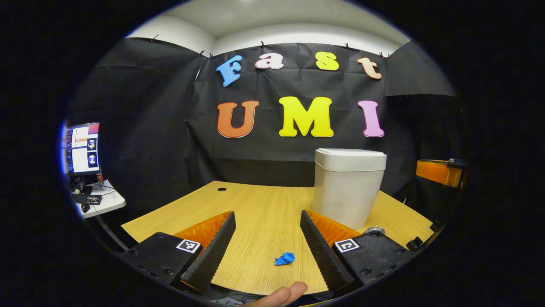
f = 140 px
Depth-wise, of the spot at (245, 186) and the spot at (212, 63), the nearer is the spot at (245, 186).
Depth-wise, of the spot at (243, 244) and the spot at (287, 192), the nearer is the spot at (243, 244).
Depth-wise, of the spot at (237, 134) and the spot at (288, 209), the nearer is the spot at (288, 209).
Relative to the camera, the spot at (185, 126) sits at a depth of 91.7 cm.
